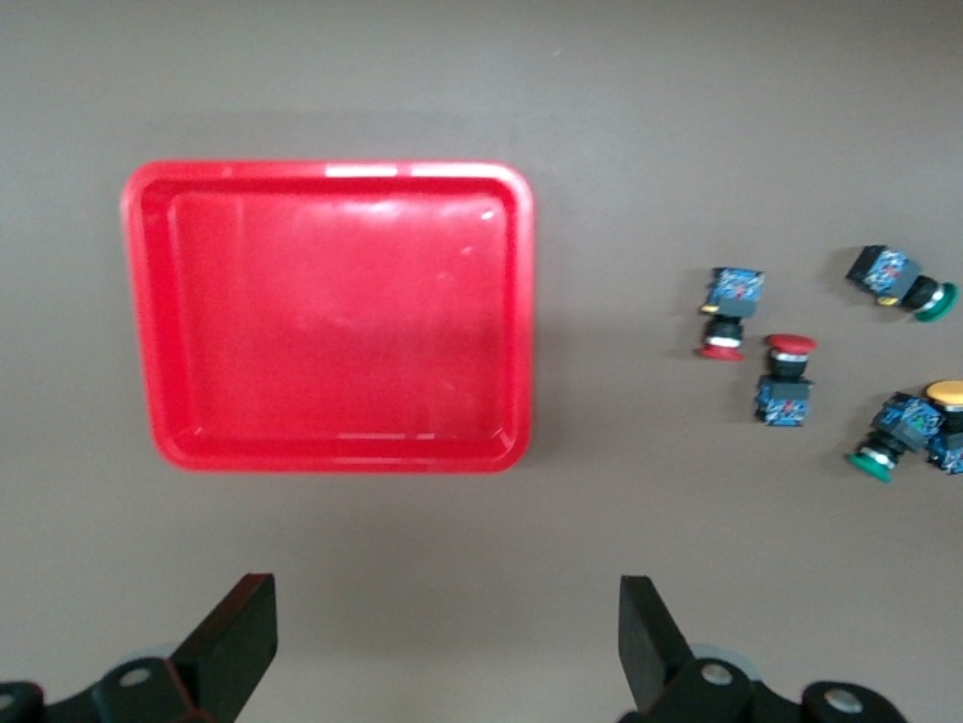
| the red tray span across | 0.335 m. |
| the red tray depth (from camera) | 0.517 m. |
